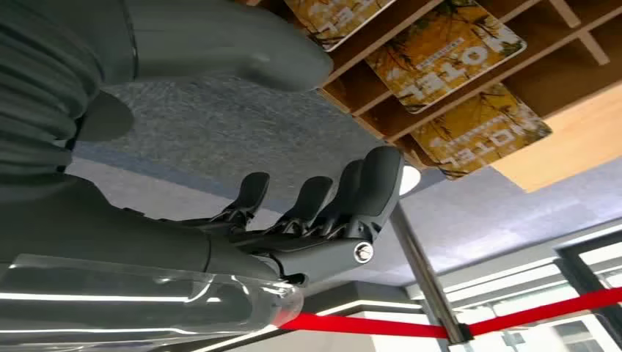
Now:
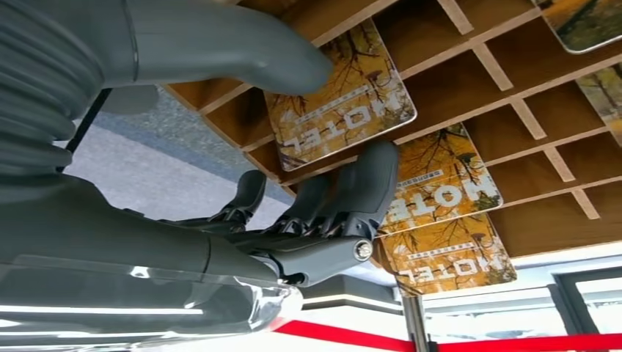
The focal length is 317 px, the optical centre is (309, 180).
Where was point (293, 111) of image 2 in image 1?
[320, 1]
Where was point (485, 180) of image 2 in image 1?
[505, 33]
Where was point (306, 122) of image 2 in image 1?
[335, 5]
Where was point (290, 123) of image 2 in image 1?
[319, 12]
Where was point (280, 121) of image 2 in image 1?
[309, 14]
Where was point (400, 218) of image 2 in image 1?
[433, 89]
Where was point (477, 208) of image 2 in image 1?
[504, 56]
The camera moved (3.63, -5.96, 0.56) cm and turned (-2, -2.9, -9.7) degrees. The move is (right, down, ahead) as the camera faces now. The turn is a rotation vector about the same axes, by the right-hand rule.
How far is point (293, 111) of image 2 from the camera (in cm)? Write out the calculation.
Match in image 1: (320, 1)
Lens distortion: small
With the camera's turn undone = (320, 1) rotated by (2, 2.9, 9.7) degrees = (368, -9)
Disparity in y = -9 − 111 = -120 px
Pixels from centre = -9 − 180 = -189 px
Depth = (focal length × move down − pixels from centre × move ahead) ÷ disparity = (317 × (-5.96) − (-189) × 0.56) ÷ (-120) = (-1889.32 − (-105.84)) ÷ (-120) = -1783.48 ÷ (-120) = 14.9 cm
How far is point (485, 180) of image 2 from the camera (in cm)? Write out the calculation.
Match in image 1: (505, 33)
Lens distortion: small
With the camera's turn undone = (505, 33) rotated by (2, 2.9, 9.7) degrees = (556, 52)
Disparity in y = 52 − 180 = -128 px
Pixels from centre = 52 − 180 = -128 px
Depth = (focal length × move down − pixels from centre × move ahead) ÷ disparity = (317 × (-5.96) − (-128) × 0.56) ÷ (-128) = (-1889.32 − (-71.68)) ÷ (-128) = -1817.64 ÷ (-128) = 14.2 cm
